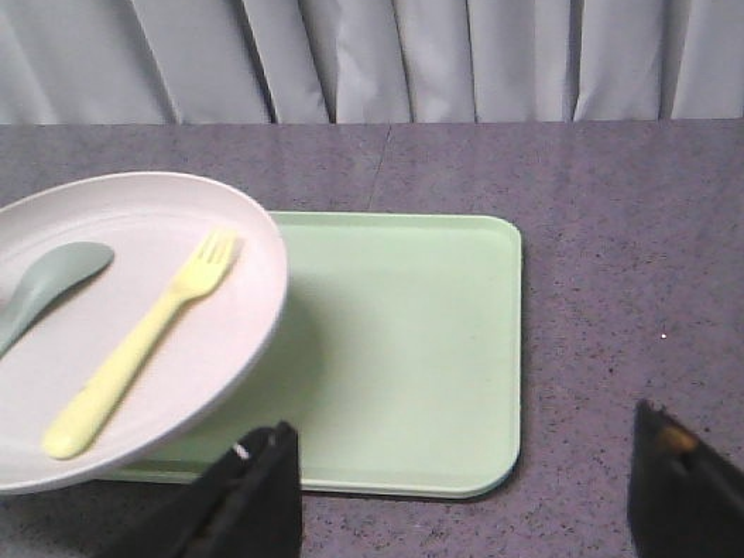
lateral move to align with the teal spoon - 24 centimetres to the left
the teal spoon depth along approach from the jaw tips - 32 centimetres
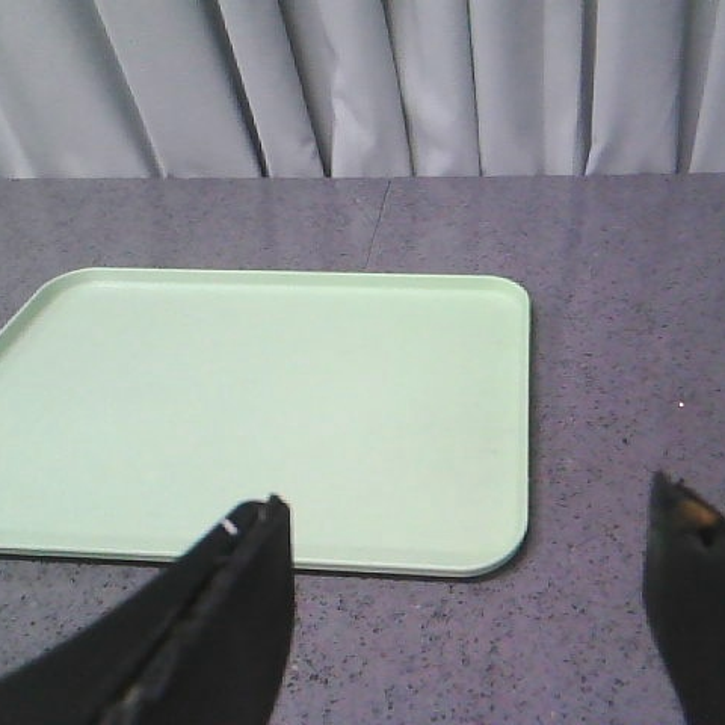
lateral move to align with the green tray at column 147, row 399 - 20 centimetres to the left
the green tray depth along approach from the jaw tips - 34 centimetres
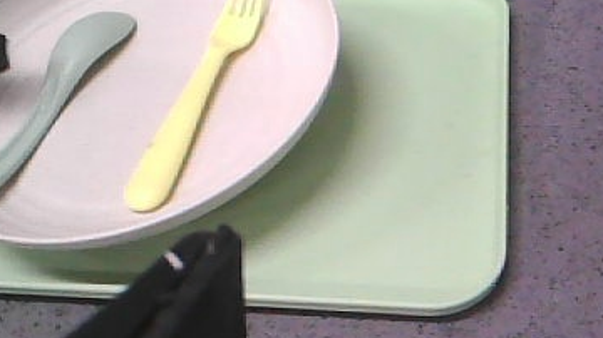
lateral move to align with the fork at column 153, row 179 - 15 centimetres to the left
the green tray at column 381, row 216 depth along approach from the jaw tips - 26 centimetres
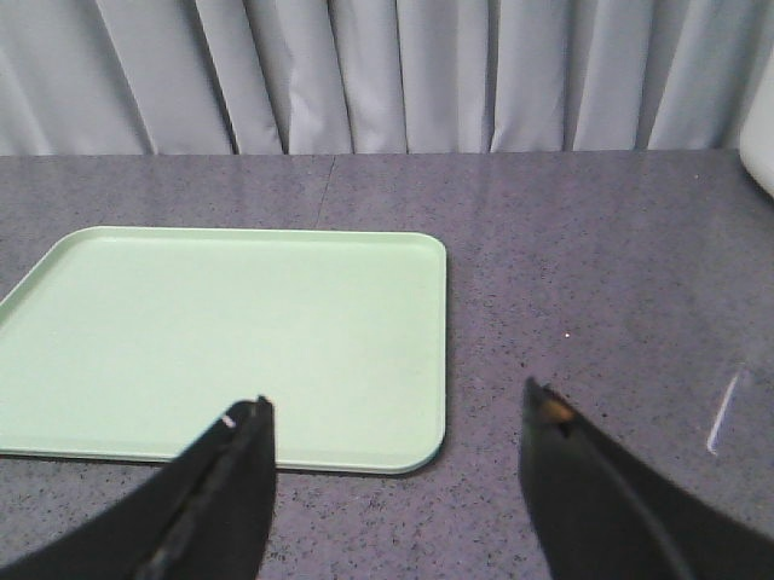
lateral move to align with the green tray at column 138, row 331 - 20 centimetres to the left
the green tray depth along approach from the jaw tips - 34 centimetres
